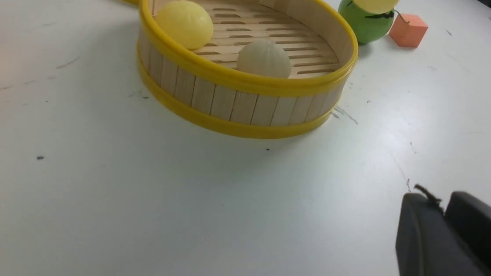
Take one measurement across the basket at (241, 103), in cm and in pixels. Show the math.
Physical span ~ 18.8 cm
Edges: (141, 25), (345, 81)
Span in pixels = sqrt((345 - 141)**2 + (81 - 25)**2) = 212 px
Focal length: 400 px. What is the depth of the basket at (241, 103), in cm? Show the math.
Distance from the camera = focal length * physical span / span in pixels = 400 * 18.8 / 212 = 35.5 cm
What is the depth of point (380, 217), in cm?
33.0
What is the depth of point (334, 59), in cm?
44.1
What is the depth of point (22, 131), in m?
0.299
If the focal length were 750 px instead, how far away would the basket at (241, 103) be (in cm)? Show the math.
Distance from the camera = focal length * physical span / span in pixels = 750 * 18.8 / 212 = 66.5 cm
